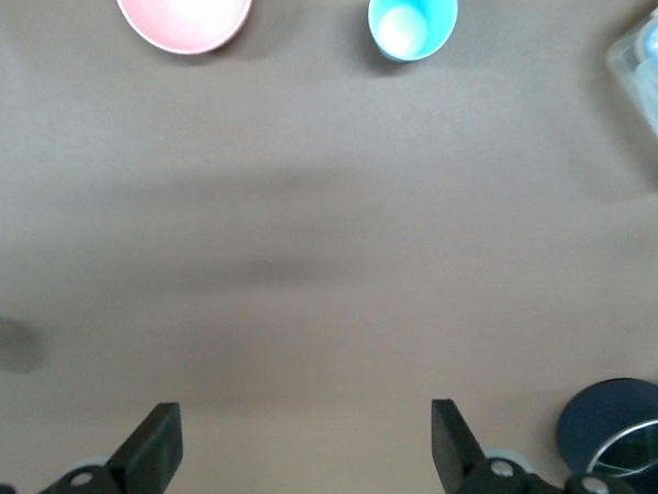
Operator: In this picture, how far from the camera is the spot at pixel (x=22, y=104)?
A) 298 mm
B) 489 mm
C) 181 mm
Robot: B) 489 mm
Operator: What's the camera depth reading for the spot at pixel (x=567, y=213)?
A) 480 mm
B) 990 mm
Robot: A) 480 mm
Operator: Estimate how far the spot at pixel (x=567, y=213) lies from the spot at pixel (x=179, y=52) in the physical scene.
A) 640 mm
B) 1276 mm
C) 903 mm
D) 453 mm
Robot: D) 453 mm
Operator: What's the distance from my viewpoint to the spot at pixel (x=647, y=470)?
A) 535 mm
B) 339 mm
Robot: A) 535 mm
Operator: depth of the spot at pixel (x=336, y=21)
A) 1496 mm
B) 444 mm
C) 815 mm
Robot: B) 444 mm
